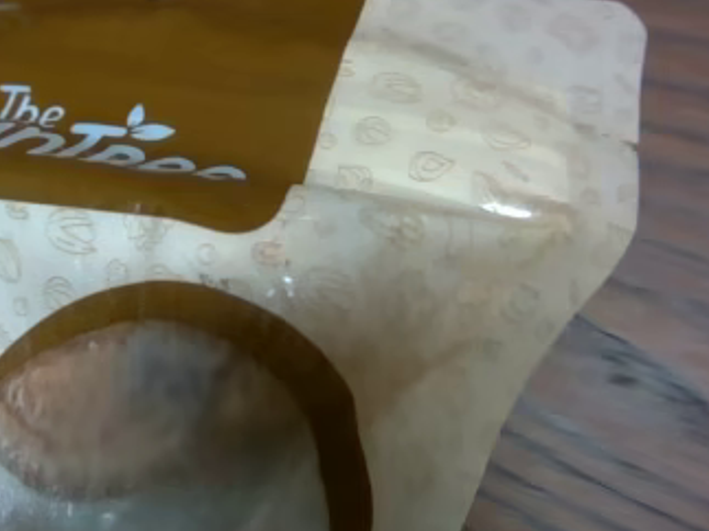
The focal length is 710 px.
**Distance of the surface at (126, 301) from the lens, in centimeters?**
9.2 cm

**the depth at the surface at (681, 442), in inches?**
4.3 in

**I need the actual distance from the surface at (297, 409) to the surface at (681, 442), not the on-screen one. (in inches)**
2.3 in

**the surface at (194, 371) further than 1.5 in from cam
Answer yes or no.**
yes

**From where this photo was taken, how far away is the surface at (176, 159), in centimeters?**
10.5 cm

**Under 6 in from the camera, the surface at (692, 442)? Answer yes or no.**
yes

